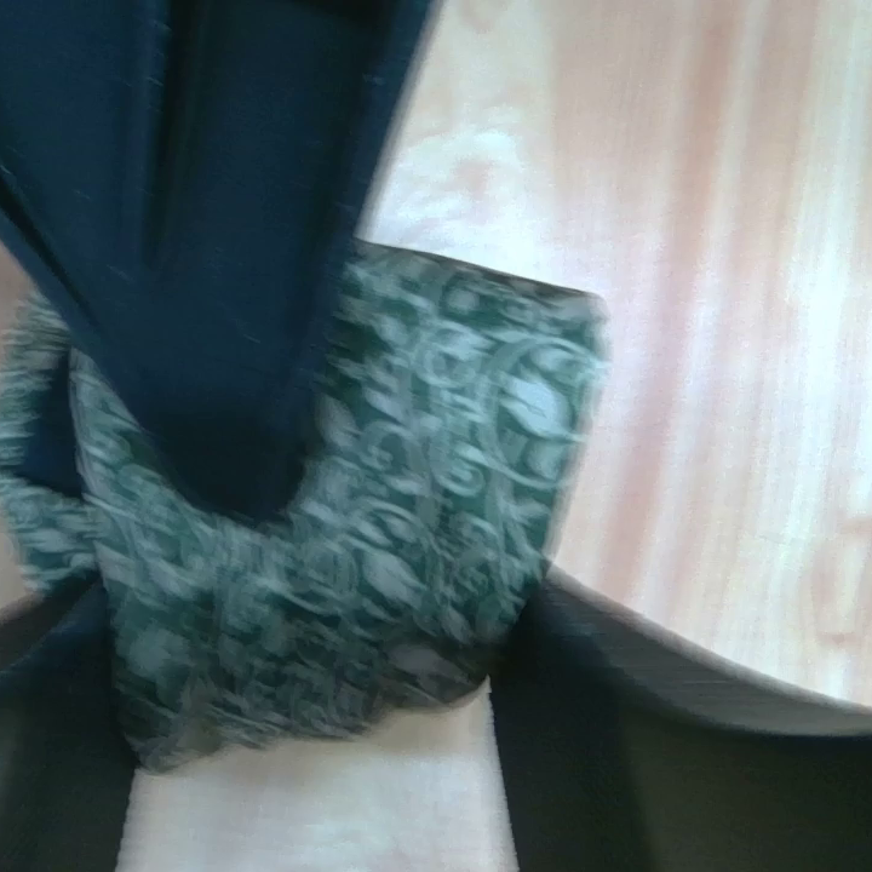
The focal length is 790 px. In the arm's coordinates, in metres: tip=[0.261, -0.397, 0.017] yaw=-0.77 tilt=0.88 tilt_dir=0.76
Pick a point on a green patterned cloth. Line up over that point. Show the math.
Green patterned cloth: at (310, 621)
Going straight down, the gripper lands at: (320, 543)
Offset right in the picture ≈ -0.002 m
Offset up in the picture ≈ -0.006 m
Picture right, in the arm's axes = (cos(yaw), sin(yaw)) = (cos(-0.77), sin(-0.77)) = (0.718, -0.696)
Picture up, in the arm's axes = (-sin(yaw), cos(yaw)) = (0.696, 0.718)
Move = offset right · picture right + offset up · picture up = -0.002 · (0.718, -0.696) + (-0.006) · (0.696, 0.718) = (-0.006, -0.003) m
New position = tip + move = (0.261, -0.397) + (-0.006, -0.003) = (0.255, -0.400) m
Distance to move = √((-0.006)² + (-0.003)²) = 0.007 m
Already lined up (within 0.02 m)? 0.007 < 0.02, so yes
